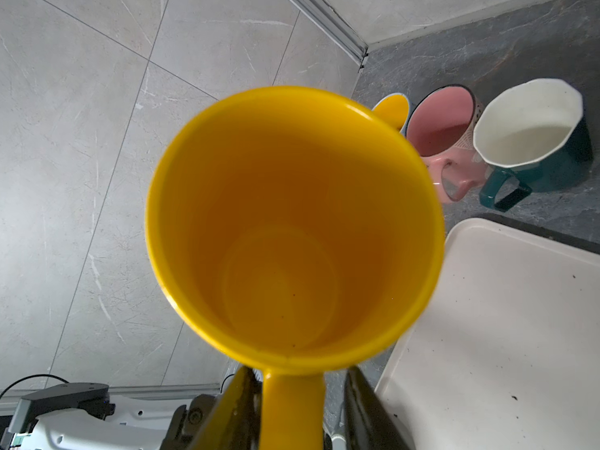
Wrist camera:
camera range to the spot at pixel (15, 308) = 55.3 centimeters
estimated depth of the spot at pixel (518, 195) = 31.1 centimeters
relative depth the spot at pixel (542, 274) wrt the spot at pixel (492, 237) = -4.9 centimeters
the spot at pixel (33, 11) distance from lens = 44.9 centimeters
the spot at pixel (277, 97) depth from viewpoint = 8.6 centimeters
